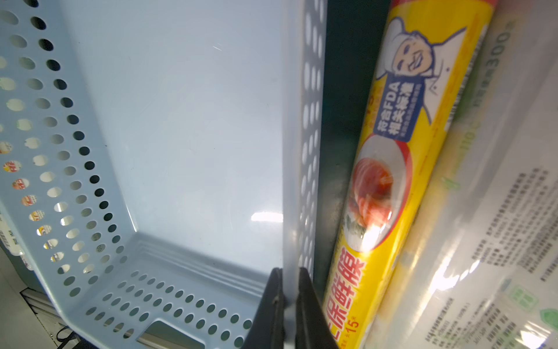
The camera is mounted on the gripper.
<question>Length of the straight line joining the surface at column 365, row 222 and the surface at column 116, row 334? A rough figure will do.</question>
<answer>Approximately 9 inches</answer>
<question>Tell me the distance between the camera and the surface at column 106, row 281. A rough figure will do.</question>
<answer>Approximately 8 inches</answer>
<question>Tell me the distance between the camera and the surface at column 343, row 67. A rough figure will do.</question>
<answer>Approximately 5 inches</answer>
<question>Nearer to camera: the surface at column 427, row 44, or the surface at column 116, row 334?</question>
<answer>The surface at column 427, row 44</answer>
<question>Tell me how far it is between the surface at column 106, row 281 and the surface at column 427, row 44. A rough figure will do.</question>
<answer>Approximately 13 inches</answer>
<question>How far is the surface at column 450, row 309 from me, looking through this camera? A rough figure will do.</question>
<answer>Approximately 4 inches</answer>
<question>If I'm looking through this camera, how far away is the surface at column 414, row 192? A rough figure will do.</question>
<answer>Approximately 4 inches</answer>
